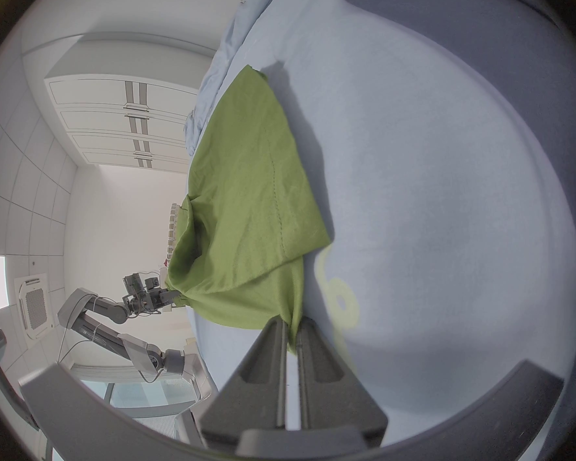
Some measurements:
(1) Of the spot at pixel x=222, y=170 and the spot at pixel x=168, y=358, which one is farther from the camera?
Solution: the spot at pixel x=168, y=358
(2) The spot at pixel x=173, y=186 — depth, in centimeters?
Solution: approx. 223.3 cm
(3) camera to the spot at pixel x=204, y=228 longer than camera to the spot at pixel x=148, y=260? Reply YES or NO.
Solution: NO
